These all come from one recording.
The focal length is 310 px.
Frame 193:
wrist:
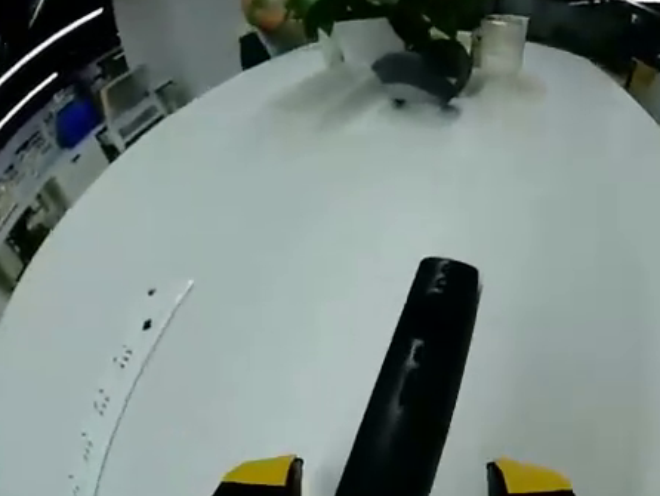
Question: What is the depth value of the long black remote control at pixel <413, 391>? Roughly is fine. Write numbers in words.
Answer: one hundred thirty-two millimetres

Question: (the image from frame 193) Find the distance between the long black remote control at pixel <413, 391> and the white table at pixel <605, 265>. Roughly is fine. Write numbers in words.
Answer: one hundred seventy-five millimetres

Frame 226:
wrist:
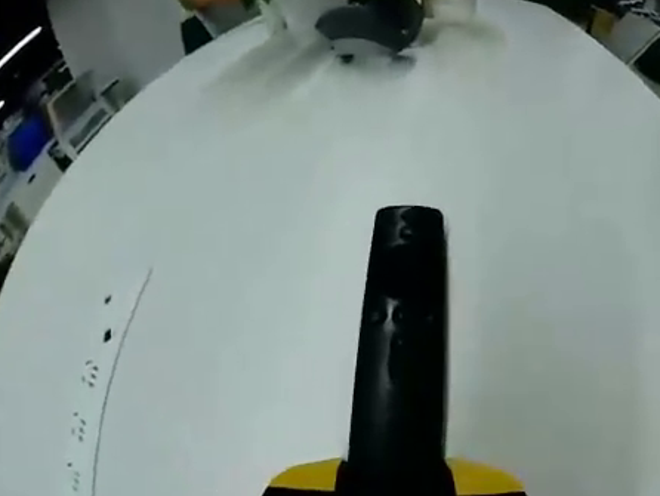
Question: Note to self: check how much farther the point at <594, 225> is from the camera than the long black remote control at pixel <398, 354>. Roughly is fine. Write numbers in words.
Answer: thirty-nine millimetres

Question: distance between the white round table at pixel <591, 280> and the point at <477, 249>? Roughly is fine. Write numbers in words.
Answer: seventy-three millimetres

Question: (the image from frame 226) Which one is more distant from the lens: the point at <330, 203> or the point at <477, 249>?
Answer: the point at <330, 203>

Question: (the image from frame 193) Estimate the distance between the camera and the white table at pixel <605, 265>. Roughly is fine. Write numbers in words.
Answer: one hundred sixty-three millimetres

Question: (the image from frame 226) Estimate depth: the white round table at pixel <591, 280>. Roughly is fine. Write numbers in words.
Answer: one hundred thirty-three millimetres

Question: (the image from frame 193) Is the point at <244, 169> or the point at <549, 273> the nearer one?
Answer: the point at <549, 273>

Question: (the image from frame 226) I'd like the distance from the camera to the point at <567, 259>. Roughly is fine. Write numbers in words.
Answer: one hundred forty-four millimetres

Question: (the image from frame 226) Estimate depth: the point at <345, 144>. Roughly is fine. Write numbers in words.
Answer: two hundred forty-one millimetres

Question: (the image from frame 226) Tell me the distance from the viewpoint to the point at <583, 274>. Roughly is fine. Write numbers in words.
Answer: one hundred thirty-six millimetres

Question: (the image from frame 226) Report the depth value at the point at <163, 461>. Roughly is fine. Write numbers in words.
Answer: one hundred thirty-four millimetres

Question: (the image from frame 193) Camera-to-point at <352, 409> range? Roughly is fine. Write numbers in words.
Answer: one hundred forty-five millimetres

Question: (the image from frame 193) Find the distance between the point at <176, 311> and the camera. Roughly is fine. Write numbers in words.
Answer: two hundred twenty-one millimetres

